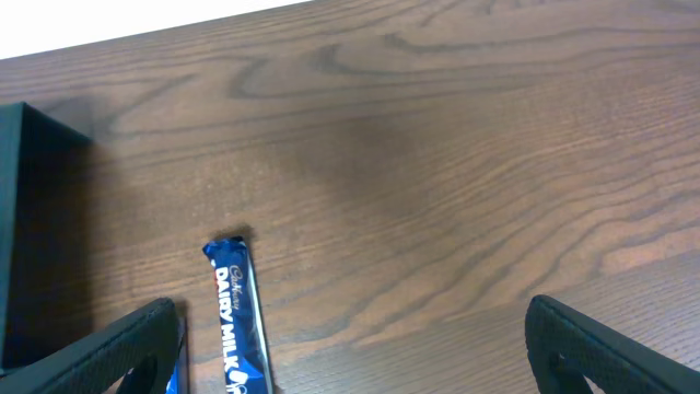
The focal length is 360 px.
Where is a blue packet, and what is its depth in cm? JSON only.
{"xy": [246, 362], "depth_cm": 25.7}
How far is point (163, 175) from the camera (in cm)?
32.5
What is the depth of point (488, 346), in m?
0.29
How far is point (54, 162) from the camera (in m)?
0.33
